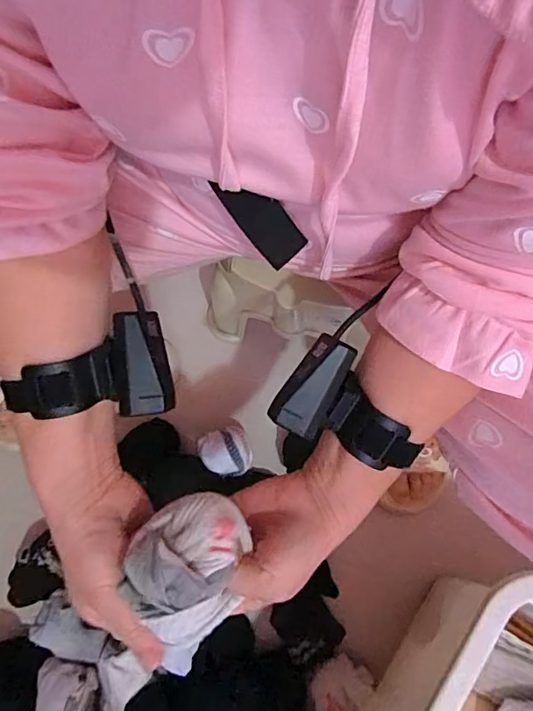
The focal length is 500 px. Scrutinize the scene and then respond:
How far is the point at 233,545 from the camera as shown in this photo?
0.33 m

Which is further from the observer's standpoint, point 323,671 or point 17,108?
point 323,671

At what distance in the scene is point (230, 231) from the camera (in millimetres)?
394

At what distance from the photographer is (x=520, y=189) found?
7.97 inches

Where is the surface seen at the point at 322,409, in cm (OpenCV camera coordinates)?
(3.9, 3.6, 33.8)

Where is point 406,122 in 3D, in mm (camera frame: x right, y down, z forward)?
(60, -100, 202)

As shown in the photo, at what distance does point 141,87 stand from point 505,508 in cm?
31.4

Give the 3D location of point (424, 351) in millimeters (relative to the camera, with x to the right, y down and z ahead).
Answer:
(96, -3, 293)

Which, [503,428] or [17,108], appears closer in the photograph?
[17,108]

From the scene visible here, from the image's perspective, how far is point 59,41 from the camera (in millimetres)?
207

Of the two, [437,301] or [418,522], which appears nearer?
[437,301]

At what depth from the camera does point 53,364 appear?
330mm

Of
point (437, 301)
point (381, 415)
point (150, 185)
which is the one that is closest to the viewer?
point (437, 301)

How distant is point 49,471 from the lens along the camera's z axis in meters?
0.34

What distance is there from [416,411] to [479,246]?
4.50 inches

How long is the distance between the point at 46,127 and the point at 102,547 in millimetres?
256

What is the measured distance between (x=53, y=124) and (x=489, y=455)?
321 millimetres

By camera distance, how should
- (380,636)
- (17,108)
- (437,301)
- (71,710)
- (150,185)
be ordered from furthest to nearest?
(380,636) → (71,710) → (150,185) → (437,301) → (17,108)

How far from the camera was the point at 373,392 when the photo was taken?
1.085 ft

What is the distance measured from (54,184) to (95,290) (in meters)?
0.08

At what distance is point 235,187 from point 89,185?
88 millimetres

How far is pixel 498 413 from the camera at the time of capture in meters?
0.31

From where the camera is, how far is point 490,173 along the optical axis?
214 mm
